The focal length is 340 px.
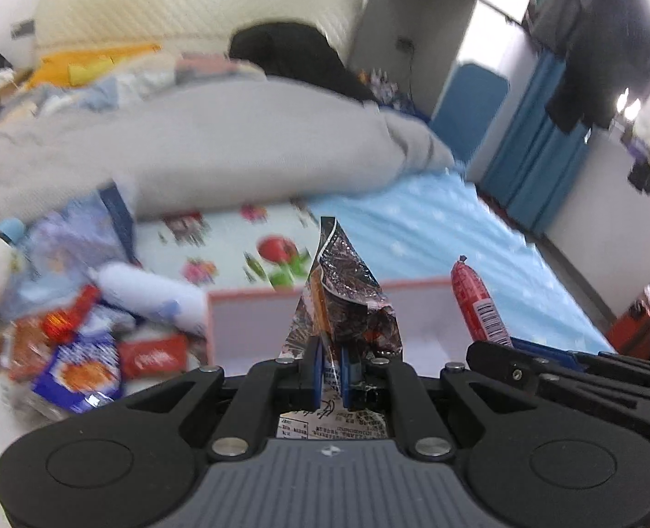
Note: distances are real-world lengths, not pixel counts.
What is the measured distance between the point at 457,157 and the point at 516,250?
1.07m

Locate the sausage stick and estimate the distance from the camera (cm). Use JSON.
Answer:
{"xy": [476, 305], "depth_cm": 18.2}

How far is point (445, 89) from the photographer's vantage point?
66.02 inches

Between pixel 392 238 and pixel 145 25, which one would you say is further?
pixel 145 25

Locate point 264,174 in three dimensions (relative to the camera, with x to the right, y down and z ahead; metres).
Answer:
(-0.113, -0.169, 0.626)

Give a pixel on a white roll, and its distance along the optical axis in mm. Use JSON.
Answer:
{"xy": [149, 293], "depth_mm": 389}

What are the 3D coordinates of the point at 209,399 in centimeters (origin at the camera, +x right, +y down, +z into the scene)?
(-3.1, 3.6, 8.4)

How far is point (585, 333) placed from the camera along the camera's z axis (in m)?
0.60

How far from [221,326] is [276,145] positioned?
43.8cm

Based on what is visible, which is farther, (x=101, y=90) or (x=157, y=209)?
(x=101, y=90)

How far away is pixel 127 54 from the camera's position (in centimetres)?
120.4

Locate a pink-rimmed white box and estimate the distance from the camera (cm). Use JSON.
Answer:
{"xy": [251, 325], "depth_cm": 37.5}

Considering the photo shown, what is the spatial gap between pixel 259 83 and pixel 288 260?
52.9 cm

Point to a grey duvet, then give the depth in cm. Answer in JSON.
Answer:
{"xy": [205, 146], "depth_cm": 61.8}

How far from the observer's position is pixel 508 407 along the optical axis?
0.07 metres

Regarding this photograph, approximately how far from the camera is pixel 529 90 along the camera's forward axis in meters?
1.82

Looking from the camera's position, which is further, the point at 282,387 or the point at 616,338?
the point at 616,338

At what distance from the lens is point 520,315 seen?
586mm

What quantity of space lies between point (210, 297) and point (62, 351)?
0.22m

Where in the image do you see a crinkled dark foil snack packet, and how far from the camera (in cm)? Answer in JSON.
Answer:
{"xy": [342, 298], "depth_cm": 14.7}

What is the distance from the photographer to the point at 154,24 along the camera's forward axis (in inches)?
49.76

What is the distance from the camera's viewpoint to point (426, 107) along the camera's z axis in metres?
1.83
